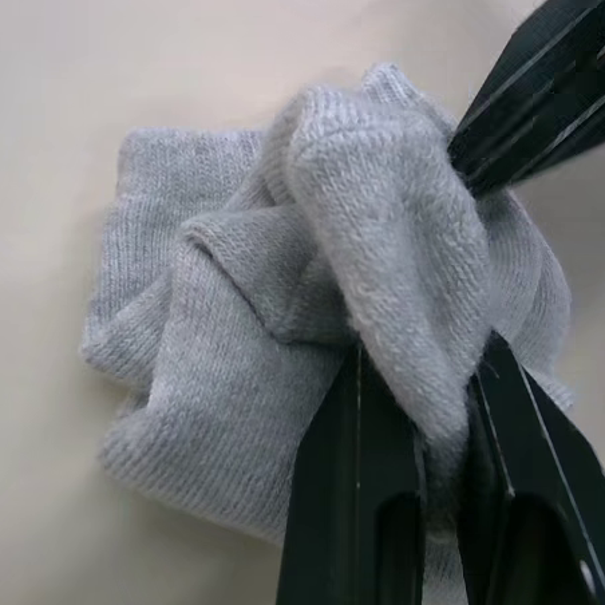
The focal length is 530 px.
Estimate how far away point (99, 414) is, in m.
0.09
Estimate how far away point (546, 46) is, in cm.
9.7
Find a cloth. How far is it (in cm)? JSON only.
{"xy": [261, 252], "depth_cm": 8.0}
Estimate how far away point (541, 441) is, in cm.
6.2
